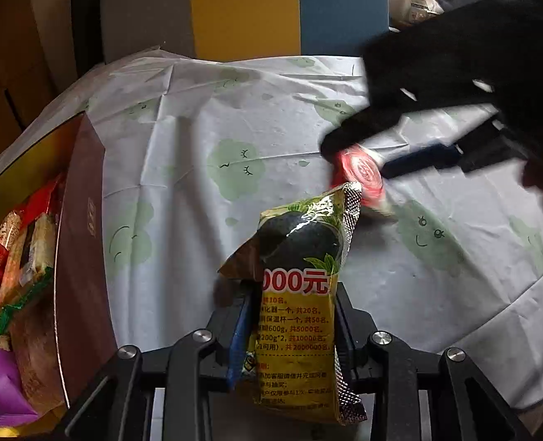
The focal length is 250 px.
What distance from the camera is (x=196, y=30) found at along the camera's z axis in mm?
681

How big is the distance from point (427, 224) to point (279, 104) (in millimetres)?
192

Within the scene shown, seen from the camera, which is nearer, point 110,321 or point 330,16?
point 110,321

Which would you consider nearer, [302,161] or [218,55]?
[302,161]

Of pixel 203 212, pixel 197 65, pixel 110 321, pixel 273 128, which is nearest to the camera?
pixel 110 321

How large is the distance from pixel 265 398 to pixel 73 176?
17.6 centimetres

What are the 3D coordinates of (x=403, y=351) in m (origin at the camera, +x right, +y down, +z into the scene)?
(0.040, 0.040, 0.063)

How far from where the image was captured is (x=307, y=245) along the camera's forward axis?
0.320 ft

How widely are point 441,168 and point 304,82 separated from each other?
218 millimetres

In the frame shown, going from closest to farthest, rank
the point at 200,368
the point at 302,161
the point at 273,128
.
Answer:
the point at 200,368 → the point at 302,161 → the point at 273,128

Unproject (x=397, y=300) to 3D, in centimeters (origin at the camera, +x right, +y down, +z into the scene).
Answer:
(6.9, 4.5, 12.3)

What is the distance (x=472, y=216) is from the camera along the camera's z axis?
15.7cm

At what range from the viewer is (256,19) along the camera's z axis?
0.683 meters

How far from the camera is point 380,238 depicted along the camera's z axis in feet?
0.488

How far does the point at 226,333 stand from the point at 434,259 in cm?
13.3

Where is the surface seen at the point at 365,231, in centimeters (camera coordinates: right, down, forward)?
(5.9, 0.7, 15.2)

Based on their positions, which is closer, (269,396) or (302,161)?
(269,396)

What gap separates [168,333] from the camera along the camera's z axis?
0.392 feet

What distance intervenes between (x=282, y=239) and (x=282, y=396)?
0.060 metres

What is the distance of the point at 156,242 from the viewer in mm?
156

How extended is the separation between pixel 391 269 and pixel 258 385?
10.0 cm

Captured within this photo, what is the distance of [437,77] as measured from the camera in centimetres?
6.8

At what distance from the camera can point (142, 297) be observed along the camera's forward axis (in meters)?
0.133
